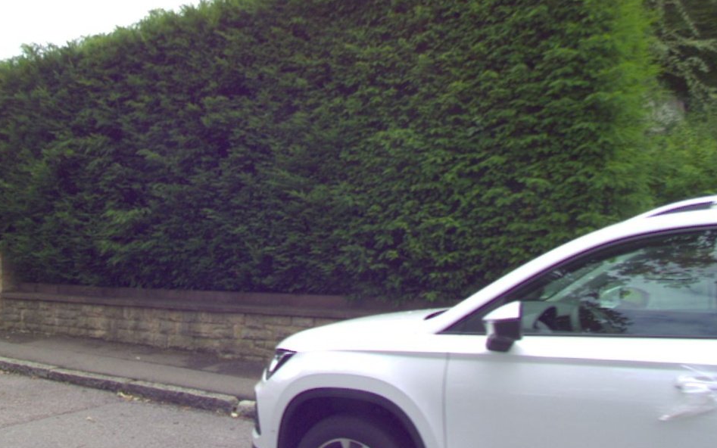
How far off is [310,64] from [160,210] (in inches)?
103

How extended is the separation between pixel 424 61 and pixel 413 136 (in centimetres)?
68

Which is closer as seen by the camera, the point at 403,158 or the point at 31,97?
the point at 403,158

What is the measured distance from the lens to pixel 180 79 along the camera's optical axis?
8.59 meters

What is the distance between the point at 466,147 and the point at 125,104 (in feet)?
14.6

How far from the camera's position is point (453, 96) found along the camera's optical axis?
6976 millimetres

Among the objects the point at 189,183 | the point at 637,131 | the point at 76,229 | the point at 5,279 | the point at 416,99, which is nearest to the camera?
the point at 637,131

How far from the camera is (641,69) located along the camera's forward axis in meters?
6.22

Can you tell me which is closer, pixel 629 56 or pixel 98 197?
pixel 629 56

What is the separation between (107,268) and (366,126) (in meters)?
4.30

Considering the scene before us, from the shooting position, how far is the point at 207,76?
845cm

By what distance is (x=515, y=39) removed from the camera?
665 centimetres

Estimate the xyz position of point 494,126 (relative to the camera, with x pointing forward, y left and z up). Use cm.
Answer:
(683, -113, 82)

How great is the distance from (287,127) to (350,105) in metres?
0.71

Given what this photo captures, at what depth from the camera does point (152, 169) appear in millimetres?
8941

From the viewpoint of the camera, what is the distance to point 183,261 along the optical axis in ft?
28.9

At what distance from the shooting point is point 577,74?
6.48 meters

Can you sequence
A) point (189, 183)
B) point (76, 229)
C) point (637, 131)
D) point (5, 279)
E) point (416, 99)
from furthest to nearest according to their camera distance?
point (5, 279), point (76, 229), point (189, 183), point (416, 99), point (637, 131)

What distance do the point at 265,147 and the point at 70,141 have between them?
2.76m

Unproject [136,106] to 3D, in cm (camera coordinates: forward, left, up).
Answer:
(901, 272, 141)

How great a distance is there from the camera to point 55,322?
388 inches

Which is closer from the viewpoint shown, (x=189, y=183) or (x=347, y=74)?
(x=347, y=74)

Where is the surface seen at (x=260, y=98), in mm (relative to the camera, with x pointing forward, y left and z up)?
(8026, 1049, 1301)
